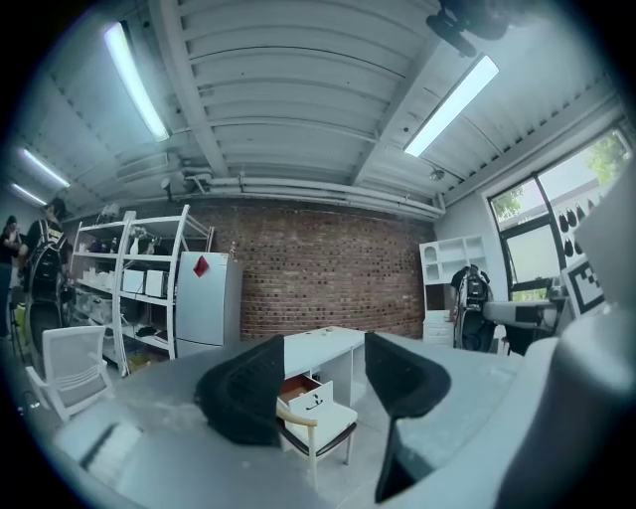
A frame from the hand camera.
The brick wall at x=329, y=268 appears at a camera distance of 192.8 cm.
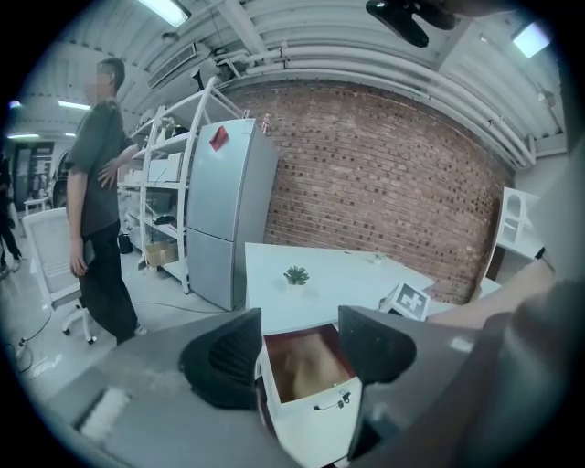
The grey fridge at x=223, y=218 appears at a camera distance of 85.4 cm.
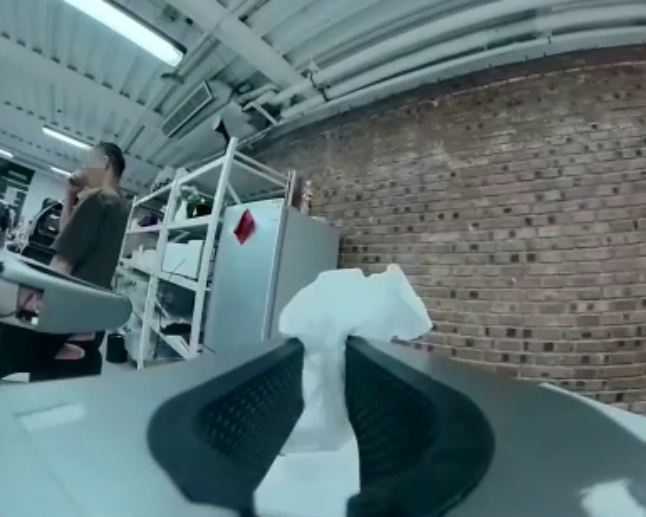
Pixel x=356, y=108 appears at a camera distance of 167.1 cm.
